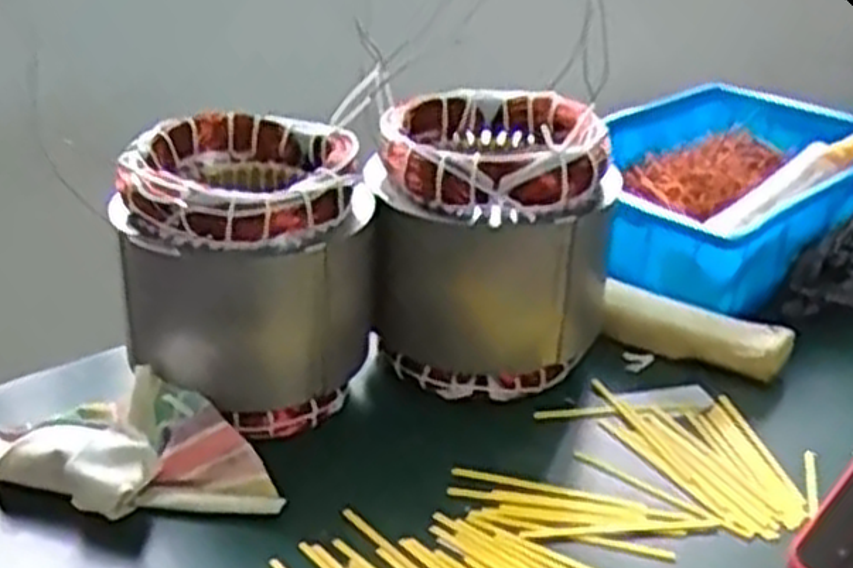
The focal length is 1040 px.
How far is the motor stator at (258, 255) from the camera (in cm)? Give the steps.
Edge pixels: (245, 112), (245, 436)
Actual size ≈ 20.6 cm
Size in pixels = 436 - 112 = 324 px
Distance = focal length · actual size / size in pixels = 1040 · 20.6 / 324 = 66.1 cm
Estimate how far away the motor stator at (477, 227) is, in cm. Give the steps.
Edge pixels: (491, 89), (491, 401)
Actual size ≈ 20.7 cm
Size in pixels = 401 - 89 = 312 px
Distance = focal length · actual size / size in pixels = 1040 · 20.7 / 312 = 69.0 cm
